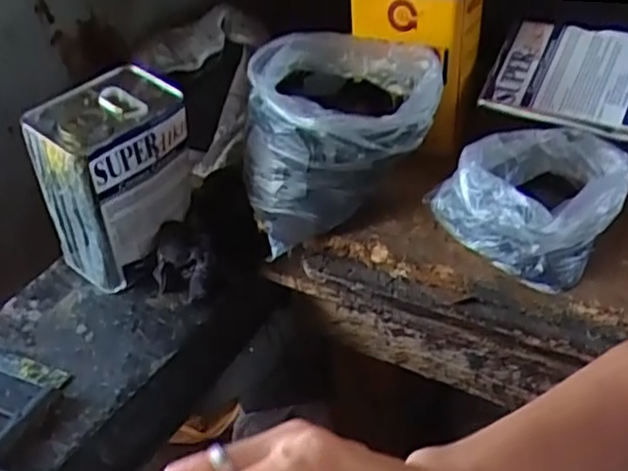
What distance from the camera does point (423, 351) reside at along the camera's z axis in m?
0.853

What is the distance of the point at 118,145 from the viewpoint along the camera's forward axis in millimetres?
726

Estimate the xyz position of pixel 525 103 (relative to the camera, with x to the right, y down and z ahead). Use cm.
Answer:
(29.6, -18.5, 91.0)

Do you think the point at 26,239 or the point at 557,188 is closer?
the point at 557,188

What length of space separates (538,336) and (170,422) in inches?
16.90

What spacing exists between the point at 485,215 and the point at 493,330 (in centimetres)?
12.9

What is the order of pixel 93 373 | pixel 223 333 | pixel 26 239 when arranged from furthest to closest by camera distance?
pixel 26 239 > pixel 223 333 > pixel 93 373

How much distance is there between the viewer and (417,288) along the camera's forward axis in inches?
30.17

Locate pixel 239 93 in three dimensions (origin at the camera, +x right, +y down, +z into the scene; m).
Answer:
(-0.146, -0.280, 1.295)

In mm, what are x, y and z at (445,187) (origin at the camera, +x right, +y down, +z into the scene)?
(155, -56, 766)

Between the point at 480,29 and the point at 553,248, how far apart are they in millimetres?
431

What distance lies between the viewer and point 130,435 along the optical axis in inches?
28.36

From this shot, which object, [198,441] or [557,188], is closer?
[557,188]

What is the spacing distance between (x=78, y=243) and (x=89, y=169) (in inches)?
6.43

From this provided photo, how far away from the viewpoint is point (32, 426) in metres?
0.683

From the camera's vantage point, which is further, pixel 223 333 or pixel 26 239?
pixel 26 239

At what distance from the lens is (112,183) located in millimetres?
742

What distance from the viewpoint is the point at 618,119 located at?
33.25 inches

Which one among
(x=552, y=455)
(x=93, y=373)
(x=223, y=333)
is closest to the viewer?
(x=552, y=455)

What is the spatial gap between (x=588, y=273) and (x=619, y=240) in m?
0.067

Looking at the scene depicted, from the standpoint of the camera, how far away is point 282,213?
2.651 feet

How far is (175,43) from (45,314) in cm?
64.1

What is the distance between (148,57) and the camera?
1.350m
